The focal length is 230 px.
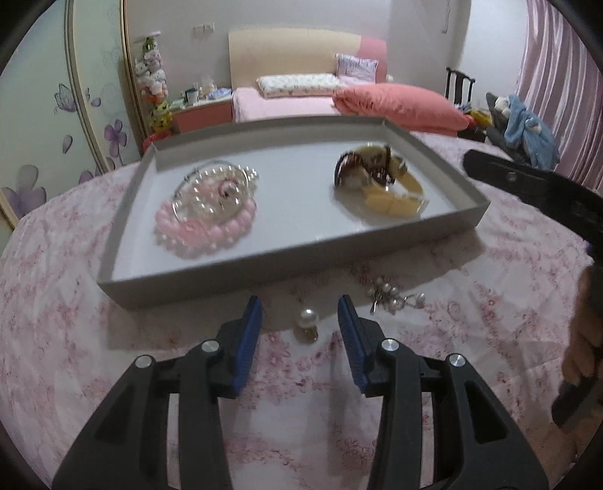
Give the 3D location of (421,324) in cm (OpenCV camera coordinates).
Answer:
(7.9, 5.1, 13.0)

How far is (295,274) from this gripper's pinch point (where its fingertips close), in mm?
24

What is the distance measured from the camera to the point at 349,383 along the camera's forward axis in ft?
0.355

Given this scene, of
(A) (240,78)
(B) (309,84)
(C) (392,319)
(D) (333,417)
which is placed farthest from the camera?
(A) (240,78)

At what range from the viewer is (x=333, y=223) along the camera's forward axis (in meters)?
0.185

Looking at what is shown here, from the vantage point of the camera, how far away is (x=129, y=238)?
0.154m

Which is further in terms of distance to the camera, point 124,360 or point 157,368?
point 124,360

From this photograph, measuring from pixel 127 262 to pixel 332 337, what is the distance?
15.9 cm

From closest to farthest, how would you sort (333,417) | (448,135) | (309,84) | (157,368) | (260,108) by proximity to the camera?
(157,368) < (333,417) < (448,135) < (260,108) < (309,84)

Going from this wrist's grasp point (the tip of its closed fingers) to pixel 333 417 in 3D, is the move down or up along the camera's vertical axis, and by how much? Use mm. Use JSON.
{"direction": "down", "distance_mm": 55}

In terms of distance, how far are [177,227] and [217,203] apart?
38 mm

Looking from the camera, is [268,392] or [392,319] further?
[392,319]

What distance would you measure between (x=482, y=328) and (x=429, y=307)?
5.2cm

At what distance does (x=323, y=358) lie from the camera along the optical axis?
0.387 ft

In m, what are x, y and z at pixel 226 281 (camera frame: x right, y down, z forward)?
(-0.044, 0.021, 0.131)

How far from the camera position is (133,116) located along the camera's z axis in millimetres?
1359

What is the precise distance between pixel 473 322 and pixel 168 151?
35.4 centimetres

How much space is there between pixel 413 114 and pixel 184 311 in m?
1.247

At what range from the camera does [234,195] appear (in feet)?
0.603

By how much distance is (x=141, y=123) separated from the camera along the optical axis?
4.842 ft

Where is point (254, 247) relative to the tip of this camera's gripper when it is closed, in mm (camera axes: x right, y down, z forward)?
(-33, -33, 36)

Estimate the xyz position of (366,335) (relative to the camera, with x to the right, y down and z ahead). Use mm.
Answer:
(27, 36, 86)

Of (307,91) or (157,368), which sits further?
(307,91)

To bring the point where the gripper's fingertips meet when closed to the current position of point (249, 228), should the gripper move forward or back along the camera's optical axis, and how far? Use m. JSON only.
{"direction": "forward", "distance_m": 0.048}

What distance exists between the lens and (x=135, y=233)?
0.165 meters

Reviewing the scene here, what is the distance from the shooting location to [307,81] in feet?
4.695

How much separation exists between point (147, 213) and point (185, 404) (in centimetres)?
19.7
